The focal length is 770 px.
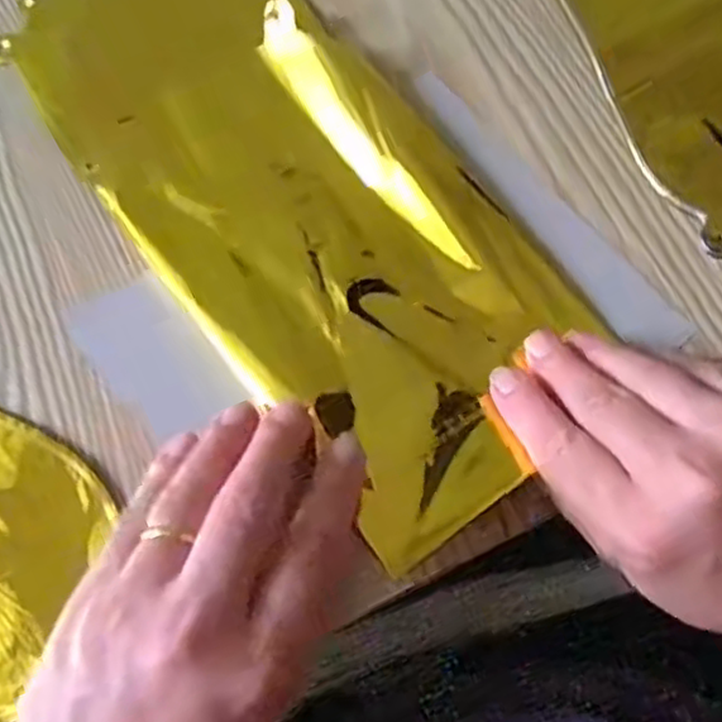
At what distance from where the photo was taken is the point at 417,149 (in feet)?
1.08

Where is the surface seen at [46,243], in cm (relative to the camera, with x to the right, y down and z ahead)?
(-13.0, -4.8, 32.7)

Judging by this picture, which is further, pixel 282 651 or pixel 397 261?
pixel 397 261

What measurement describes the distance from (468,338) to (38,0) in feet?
0.83

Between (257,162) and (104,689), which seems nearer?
(104,689)

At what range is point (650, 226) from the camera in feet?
1.05

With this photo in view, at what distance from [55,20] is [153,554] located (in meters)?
0.26

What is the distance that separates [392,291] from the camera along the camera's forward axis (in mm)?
305

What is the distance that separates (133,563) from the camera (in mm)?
222

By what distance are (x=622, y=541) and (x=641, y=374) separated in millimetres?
61

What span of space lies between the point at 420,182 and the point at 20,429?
187mm

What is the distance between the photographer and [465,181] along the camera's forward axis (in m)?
0.33

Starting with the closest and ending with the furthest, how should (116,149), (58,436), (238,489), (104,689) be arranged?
(104,689) → (238,489) → (58,436) → (116,149)

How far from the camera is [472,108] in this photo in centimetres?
34.2

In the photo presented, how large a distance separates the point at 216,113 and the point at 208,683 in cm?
23.6

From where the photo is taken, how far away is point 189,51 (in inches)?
13.87

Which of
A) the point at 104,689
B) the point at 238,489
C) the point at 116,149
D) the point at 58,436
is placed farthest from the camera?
the point at 116,149

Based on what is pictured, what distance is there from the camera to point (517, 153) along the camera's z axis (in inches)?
13.16

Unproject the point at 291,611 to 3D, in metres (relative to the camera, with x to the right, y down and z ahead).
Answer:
(-0.019, 0.071, 0.216)

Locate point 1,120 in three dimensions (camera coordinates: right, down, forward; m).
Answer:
(-0.155, -0.104, 0.347)

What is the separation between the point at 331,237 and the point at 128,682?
182 mm

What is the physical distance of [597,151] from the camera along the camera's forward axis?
33.3cm

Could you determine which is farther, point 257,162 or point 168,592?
point 257,162
